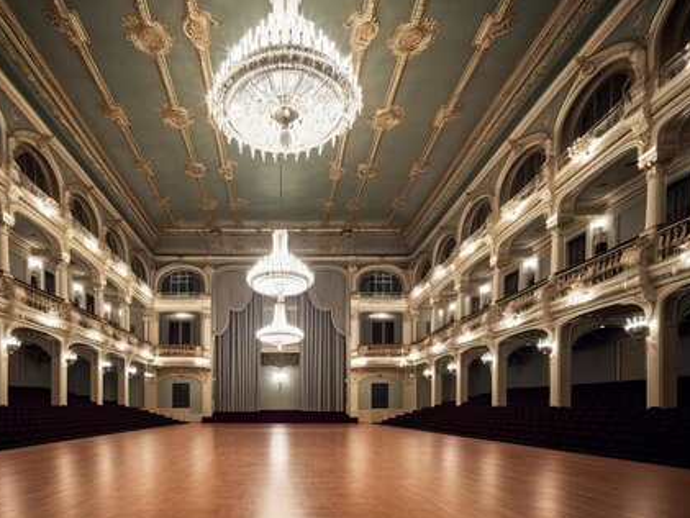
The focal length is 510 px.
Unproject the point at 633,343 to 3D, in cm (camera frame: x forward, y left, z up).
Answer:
(1335, -682, -202)

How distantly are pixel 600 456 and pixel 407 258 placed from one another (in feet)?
52.4

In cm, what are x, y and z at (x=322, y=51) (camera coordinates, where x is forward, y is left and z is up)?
(578, 28, 235)

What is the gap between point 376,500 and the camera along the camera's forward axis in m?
4.13

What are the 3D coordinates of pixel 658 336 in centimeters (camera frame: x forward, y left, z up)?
(899, -496, -124)

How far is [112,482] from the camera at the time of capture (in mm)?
4684

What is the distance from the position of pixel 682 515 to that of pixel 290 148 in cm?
519

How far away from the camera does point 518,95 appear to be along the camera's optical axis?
11992 millimetres

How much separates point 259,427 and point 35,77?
41.6 ft

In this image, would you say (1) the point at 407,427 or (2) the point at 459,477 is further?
(1) the point at 407,427

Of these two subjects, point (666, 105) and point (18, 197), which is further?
point (18, 197)

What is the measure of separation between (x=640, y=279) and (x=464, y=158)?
705 cm

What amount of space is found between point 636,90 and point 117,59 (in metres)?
9.74

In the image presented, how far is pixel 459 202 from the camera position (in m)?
17.6

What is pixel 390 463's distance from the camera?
21.7 feet

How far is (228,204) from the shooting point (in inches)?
757

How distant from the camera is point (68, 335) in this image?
525 inches

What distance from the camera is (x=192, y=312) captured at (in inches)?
898

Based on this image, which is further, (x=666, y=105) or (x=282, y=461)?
(x=666, y=105)

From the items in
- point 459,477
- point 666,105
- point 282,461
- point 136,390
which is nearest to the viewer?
point 459,477

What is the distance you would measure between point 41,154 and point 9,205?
6.84 ft

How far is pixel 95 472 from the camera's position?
527 cm

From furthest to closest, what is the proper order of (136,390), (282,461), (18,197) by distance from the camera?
1. (136,390)
2. (18,197)
3. (282,461)
